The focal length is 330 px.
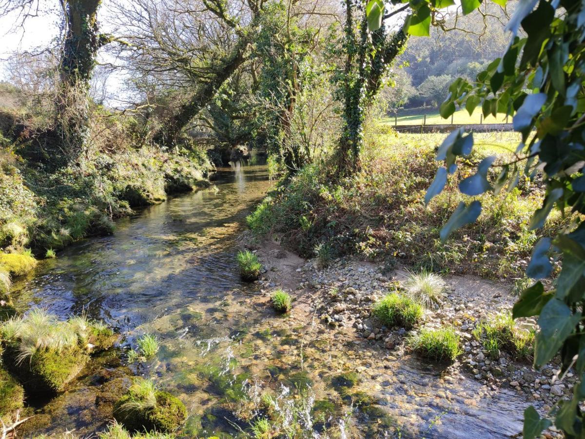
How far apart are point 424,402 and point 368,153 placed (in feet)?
25.4

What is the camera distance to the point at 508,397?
154 inches

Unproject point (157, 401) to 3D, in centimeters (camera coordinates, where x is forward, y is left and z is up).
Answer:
(409, 165, -223)

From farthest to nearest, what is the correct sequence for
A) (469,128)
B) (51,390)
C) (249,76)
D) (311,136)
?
(249,76) → (469,128) → (311,136) → (51,390)

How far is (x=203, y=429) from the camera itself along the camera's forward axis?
12.8 feet

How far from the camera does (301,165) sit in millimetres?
12922

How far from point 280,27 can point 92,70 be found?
28.3ft

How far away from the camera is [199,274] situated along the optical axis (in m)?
8.33

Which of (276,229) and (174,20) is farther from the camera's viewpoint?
(174,20)

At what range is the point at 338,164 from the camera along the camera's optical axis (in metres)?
10.3

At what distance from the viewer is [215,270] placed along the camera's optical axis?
8.54m

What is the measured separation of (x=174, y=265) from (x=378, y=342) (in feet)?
19.2

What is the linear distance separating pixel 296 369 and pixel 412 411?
1.62 metres

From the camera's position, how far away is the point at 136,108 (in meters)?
17.8

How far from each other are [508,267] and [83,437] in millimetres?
6784

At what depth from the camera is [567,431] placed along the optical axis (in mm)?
624

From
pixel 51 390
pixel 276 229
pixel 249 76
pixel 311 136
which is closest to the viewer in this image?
pixel 51 390

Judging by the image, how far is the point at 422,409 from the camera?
3.84m

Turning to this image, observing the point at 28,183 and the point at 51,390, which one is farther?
the point at 28,183

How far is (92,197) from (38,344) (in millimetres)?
10261

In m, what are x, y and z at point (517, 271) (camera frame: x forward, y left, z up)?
(5.81, -3.91, -0.91)

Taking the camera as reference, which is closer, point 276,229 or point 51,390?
point 51,390

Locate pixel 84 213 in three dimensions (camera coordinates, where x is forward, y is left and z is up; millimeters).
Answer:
(12398, 7697, 226)
